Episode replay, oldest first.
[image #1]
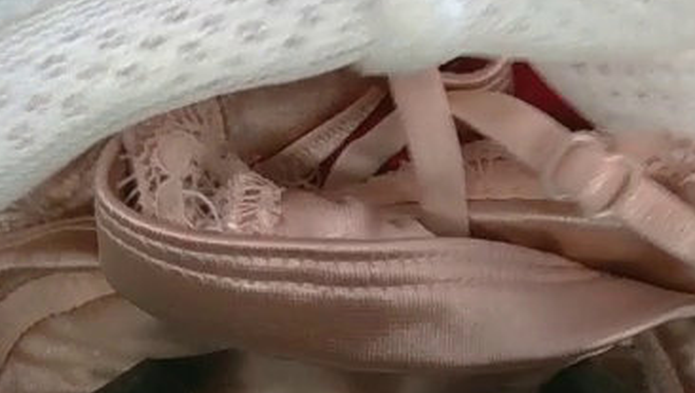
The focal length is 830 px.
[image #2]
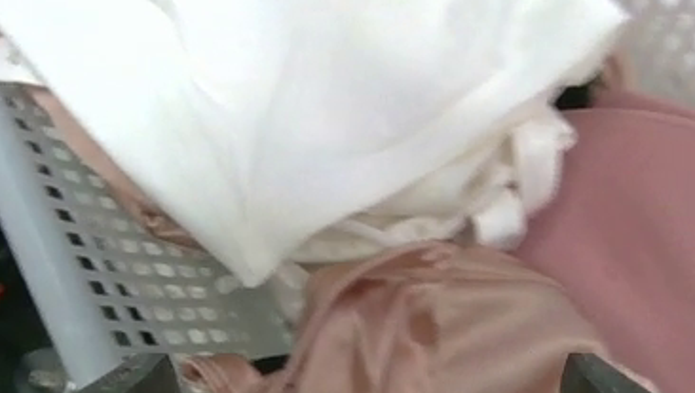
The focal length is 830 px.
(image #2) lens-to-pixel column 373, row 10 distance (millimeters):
295
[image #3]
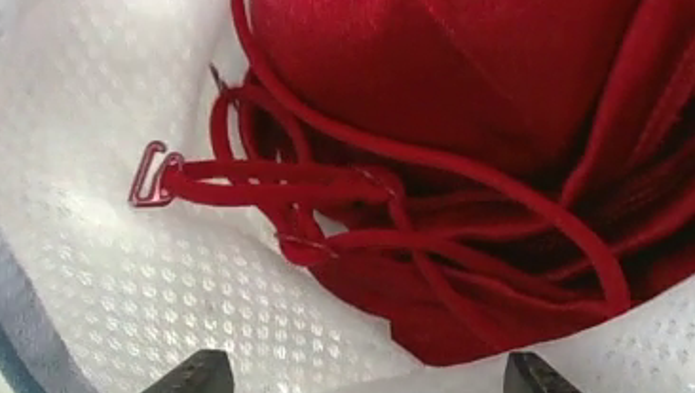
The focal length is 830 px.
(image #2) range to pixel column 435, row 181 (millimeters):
273
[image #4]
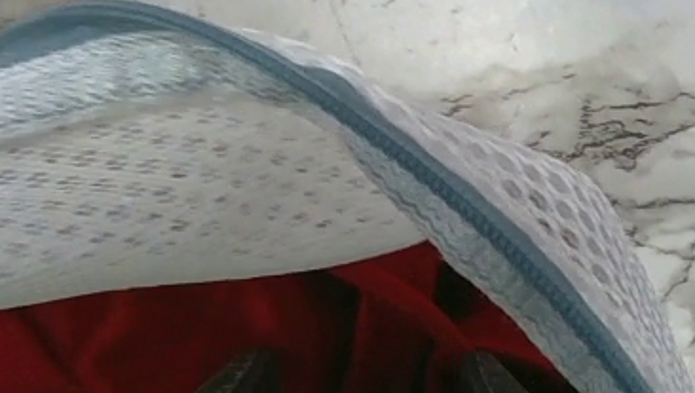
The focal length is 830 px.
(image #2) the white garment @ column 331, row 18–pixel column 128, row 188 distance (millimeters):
100
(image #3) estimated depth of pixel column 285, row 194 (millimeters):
180
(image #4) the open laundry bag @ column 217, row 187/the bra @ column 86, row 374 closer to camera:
open laundry bag
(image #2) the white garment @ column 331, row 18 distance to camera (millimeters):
297
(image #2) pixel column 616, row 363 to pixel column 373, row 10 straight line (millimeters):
147
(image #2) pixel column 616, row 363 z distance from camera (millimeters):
258
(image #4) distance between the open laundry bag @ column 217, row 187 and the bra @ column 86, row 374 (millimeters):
86
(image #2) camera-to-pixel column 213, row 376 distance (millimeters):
285
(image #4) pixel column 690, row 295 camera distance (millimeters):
205
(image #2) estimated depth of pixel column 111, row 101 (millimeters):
300
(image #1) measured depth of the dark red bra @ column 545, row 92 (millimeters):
127
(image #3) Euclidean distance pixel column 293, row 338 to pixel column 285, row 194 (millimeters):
32
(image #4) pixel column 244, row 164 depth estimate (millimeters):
110
